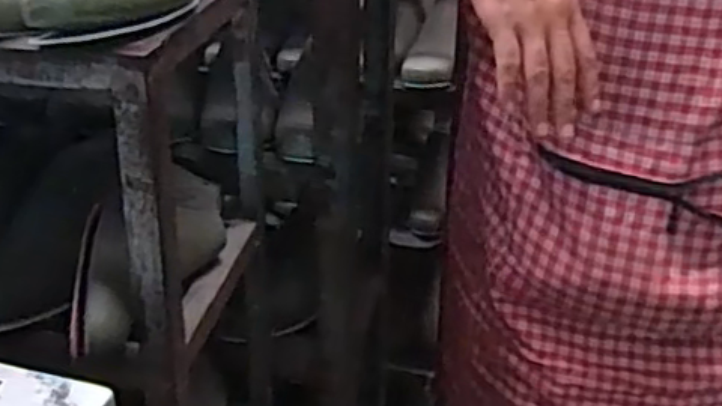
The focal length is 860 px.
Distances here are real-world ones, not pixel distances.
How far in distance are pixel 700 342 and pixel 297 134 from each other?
421 mm

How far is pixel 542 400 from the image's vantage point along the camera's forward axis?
2.885 feet

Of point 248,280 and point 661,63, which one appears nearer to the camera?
point 661,63

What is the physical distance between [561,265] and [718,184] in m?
0.150

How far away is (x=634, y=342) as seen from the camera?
839 millimetres

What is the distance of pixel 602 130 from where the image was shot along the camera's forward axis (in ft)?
2.493

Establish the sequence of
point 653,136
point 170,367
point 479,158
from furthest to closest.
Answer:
point 479,158 > point 653,136 > point 170,367

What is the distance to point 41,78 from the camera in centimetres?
56.6

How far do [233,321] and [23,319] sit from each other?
0.909ft

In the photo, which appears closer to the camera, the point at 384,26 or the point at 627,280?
the point at 627,280

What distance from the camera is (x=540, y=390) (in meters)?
0.875

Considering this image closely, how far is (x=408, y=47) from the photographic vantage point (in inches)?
44.87

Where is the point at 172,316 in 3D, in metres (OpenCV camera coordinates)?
(-0.142, 0.085, 0.644)

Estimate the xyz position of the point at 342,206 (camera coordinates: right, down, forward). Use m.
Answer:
(-0.019, 0.003, 0.859)

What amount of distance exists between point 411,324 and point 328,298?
19.12 inches

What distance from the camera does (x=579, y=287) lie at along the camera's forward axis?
797mm

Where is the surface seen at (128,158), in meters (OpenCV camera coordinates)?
(-0.157, -0.030, 0.572)

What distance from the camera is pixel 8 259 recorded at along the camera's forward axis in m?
0.702

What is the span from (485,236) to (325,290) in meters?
0.176

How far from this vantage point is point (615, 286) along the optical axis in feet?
2.589

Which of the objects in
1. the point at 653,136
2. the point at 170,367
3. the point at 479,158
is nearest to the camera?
the point at 170,367

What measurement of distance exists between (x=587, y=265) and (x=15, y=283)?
1.628 ft

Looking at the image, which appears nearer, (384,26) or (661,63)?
(661,63)
